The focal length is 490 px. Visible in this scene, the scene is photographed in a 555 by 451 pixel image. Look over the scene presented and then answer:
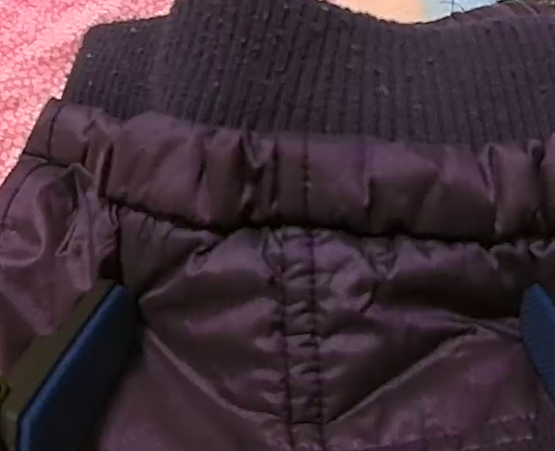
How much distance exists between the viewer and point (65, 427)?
0.266ft

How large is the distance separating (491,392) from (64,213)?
0.385 ft

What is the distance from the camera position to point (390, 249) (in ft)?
0.347

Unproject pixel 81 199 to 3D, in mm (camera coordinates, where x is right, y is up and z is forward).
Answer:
(-55, 6, 129)

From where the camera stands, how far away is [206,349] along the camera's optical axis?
10.8cm

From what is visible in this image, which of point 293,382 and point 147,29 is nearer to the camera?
point 293,382

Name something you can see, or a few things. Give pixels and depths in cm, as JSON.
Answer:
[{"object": "purple padded jacket", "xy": [353, 323], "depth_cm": 10.1}]

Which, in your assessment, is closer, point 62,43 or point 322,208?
point 322,208

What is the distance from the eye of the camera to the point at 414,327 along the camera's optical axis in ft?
0.332

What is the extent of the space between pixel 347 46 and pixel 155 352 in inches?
3.52

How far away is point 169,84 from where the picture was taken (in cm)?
12.4

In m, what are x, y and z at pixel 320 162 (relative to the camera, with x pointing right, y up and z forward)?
(0.009, 0.014, 0.107)

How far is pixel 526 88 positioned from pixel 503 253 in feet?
0.138

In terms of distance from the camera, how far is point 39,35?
308mm

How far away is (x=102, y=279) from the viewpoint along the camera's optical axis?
0.118 m

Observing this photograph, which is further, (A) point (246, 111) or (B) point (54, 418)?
(A) point (246, 111)

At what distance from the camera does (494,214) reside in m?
0.100

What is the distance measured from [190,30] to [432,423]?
0.113m
